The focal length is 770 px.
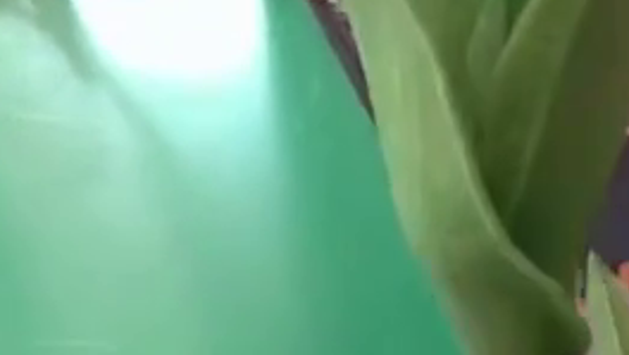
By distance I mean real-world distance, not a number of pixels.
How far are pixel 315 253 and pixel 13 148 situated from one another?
0.227 meters

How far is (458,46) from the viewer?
77 millimetres

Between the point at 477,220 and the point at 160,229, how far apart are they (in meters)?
0.449

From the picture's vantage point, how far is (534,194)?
75mm

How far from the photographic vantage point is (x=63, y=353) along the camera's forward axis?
433 mm

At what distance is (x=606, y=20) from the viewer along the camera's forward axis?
0.071 metres

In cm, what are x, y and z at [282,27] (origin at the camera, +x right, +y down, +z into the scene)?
(-2.5, -12.6, 69.3)

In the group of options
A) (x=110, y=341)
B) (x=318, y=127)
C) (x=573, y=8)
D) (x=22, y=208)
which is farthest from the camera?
(x=318, y=127)

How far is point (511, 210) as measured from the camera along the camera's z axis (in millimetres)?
76

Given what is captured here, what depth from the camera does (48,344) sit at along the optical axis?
1.435 ft

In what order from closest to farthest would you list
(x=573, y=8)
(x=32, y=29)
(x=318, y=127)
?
(x=573, y=8), (x=318, y=127), (x=32, y=29)

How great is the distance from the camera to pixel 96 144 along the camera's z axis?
57.0cm

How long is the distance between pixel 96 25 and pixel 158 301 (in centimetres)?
31.0

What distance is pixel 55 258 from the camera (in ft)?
1.594

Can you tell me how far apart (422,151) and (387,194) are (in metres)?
0.457

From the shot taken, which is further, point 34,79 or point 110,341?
point 34,79

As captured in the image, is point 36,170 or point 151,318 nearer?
point 151,318

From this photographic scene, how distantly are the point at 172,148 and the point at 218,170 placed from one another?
0.131ft

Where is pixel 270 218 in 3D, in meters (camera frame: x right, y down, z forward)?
(-0.027, 0.028, 0.514)

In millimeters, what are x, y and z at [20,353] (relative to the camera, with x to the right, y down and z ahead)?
(-158, 97, 433)

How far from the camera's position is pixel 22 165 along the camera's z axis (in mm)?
551
